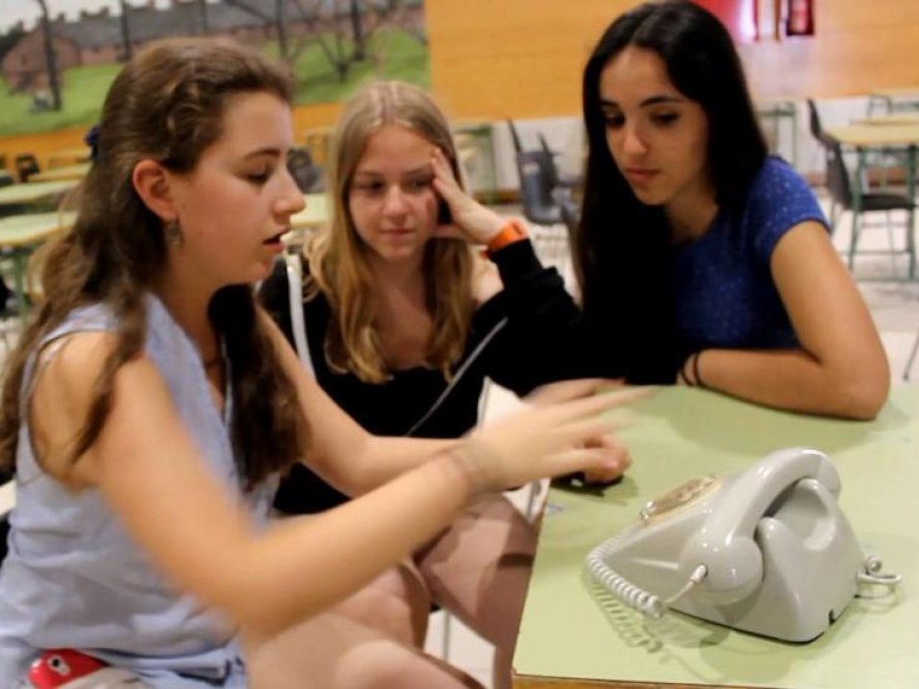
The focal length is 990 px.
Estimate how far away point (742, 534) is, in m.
0.894
